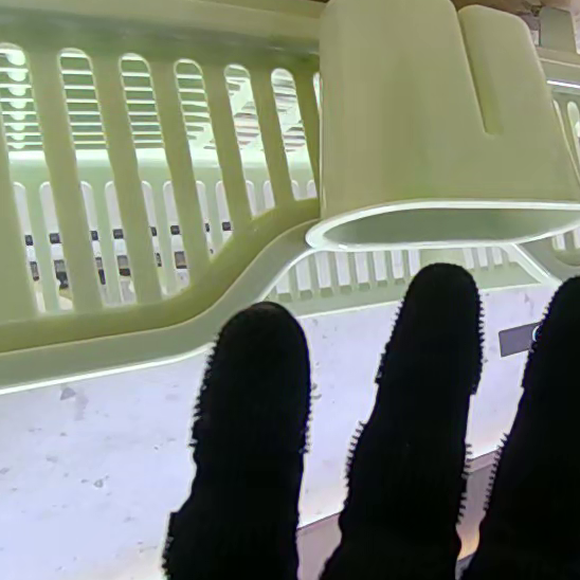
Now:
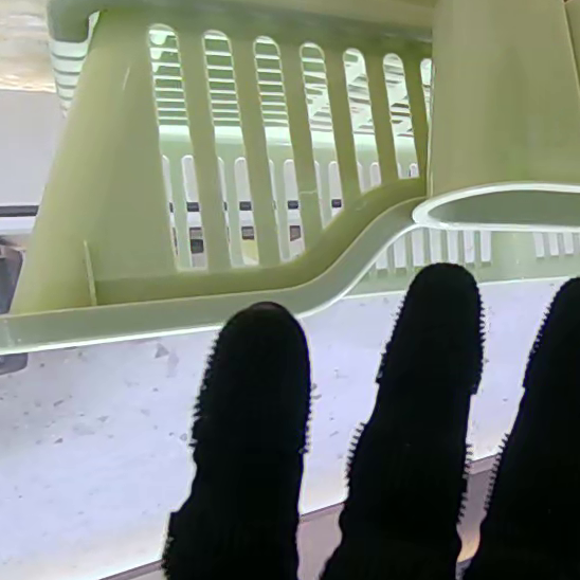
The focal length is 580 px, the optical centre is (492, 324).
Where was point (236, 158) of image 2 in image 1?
[105, 182]
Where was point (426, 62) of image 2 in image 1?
[316, 77]
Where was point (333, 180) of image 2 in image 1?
[221, 202]
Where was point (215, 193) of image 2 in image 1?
[79, 222]
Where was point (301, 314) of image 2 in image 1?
[187, 352]
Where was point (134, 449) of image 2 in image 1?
[41, 501]
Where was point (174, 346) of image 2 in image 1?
[79, 387]
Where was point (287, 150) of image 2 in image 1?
[163, 173]
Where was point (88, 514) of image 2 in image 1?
out of view
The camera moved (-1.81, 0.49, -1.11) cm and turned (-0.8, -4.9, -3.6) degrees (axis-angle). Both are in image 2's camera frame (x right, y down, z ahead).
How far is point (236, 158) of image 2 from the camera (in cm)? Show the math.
In image 1: (105, 182)
Lens distortion: small
With the camera's turn undone = (105, 182) rotated by (0.8, 4.9, 3.6) degrees = (181, 159)
Shift in x = 181 - 236 = -55 px
Pixels from centre = 181 - 492 = -311 px
Depth = (focal length * move right - pixels from centre * move ahead) / shift = (580 * (-1.81) - (-311) * (-1.11)) / (-55) = (-1049.8 - 345.21) / (-55) = -1395.01 / (-55) = 25.4 cm
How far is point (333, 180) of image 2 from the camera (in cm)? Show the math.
In image 1: (221, 202)
Lens distortion: small
With the camera's turn undone = (221, 202) rotated by (0.8, 4.9, 3.6) degrees = (287, 183)
Shift in x = 287 - 333 = -46 px
Pixels from centre = 287 - 492 = -205 px
Depth = (focal length * move right - pixels from centre * move ahead) / shift = (580 * (-1.81) - (-205) * (-1.11)) / (-46) = (-1049.8 - 227.55) / (-46) = -1277.35 / (-46) = 27.8 cm
